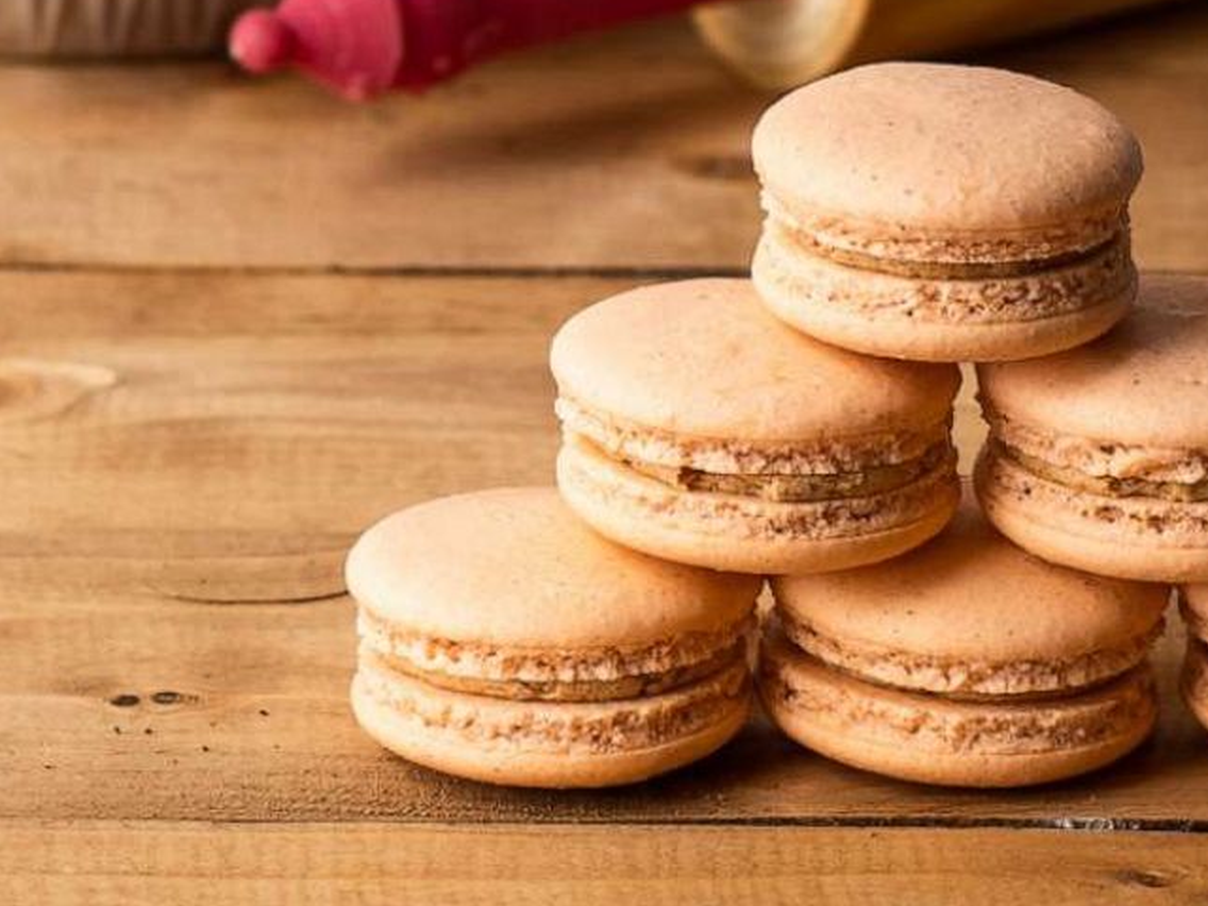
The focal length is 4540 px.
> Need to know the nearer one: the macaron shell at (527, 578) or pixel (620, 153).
The macaron shell at (527, 578).
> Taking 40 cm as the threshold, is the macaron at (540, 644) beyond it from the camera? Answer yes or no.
Yes.
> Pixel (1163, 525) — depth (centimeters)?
Around 51.7 cm.
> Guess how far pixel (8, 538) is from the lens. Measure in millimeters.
Around 584 mm.
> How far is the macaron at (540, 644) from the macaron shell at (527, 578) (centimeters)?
Around 1.0 cm.
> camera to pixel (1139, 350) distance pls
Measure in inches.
Around 20.8 in.
